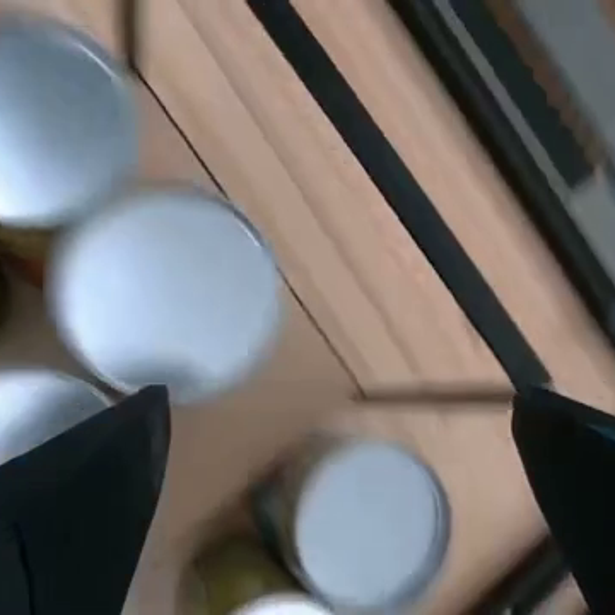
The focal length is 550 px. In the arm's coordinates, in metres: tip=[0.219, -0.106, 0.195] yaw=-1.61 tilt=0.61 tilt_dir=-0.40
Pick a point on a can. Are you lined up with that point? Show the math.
Can: at (163, 274)
Where the gripper would land if it went straight down: (239, 415)
Offset right in the picture ≈ -0.038 m
Offset up in the picture ≈ 0.043 m
Picture right, in the arm's axes = (cos(yaw), sin(yaw)) = (cos(-1.61), sin(-1.61)) = (-0.039, -0.999)
Picture up, in the arm's axes = (-sin(yaw), cos(yaw)) = (0.999, -0.039)
Move = offset right × picture right + offset up × picture up = -0.038 × (-0.039, -0.999) + 0.043 × (0.999, -0.039) = (0.044, 0.036) m
New position = tip + move = (0.219, -0.106) + (0.044, 0.036) = (0.263, -0.070) m
Length of the move = √(0.044² + 0.036²) = 0.057 m
Lined up (within 0.02 m)? 0.057 ≥ 0.02, so no
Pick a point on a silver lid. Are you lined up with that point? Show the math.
Silver lid: at (19, 128)
Where the gripper would land if it went straight down: (239, 415)
Offset right in the picture ≈ -0.084 m
Offset up in the picture ≈ 0.087 m
Picture right, in the arm's axes = (cos(yaw), sin(yaw)) = (cos(-1.61), sin(-1.61)) = (-0.039, -0.999)
Picture up, in the arm's axes = (-sin(yaw), cos(yaw)) = (0.999, -0.039)
Move = offset right × picture right + offset up × picture up = -0.084 × (-0.039, -0.999) + 0.087 × (0.999, -0.039) = (0.090, 0.081) m
New position = tip + move = (0.219, -0.106) + (0.090, 0.081) = (0.309, -0.025) m
Length of the move = √(0.090² + 0.081²) = 0.121 m
Lined up (within 0.02 m)? 0.121 ≥ 0.02, so no
